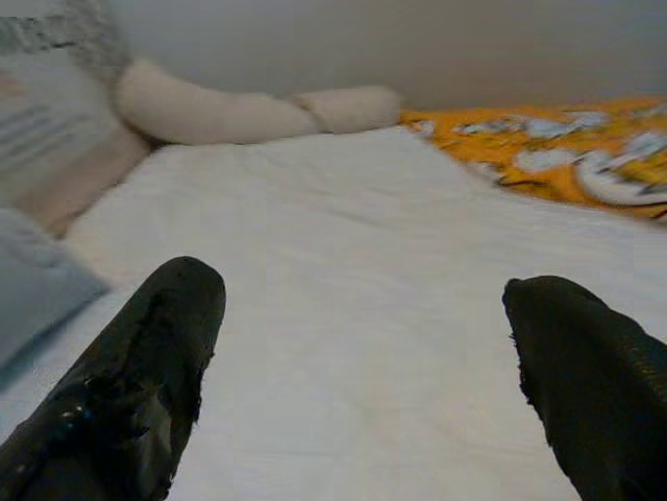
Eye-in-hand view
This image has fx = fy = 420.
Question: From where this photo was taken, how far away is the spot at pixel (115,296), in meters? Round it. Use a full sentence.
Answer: The spot at pixel (115,296) appears at a camera distance of 0.48 m.

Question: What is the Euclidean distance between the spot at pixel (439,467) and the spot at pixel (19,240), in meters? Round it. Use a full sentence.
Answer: The segment joining the spot at pixel (439,467) and the spot at pixel (19,240) has a length of 0.41 m.

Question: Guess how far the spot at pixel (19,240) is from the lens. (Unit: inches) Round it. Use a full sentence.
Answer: From the lens, the spot at pixel (19,240) is about 15 in away.

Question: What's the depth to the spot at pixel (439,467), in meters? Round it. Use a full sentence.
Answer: From the viewpoint of this photo, the spot at pixel (439,467) is 0.28 m away.

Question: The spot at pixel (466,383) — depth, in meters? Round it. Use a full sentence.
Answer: The spot at pixel (466,383) lies at roughly 0.34 m from the camera.

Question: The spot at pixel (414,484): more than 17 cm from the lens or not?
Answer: yes

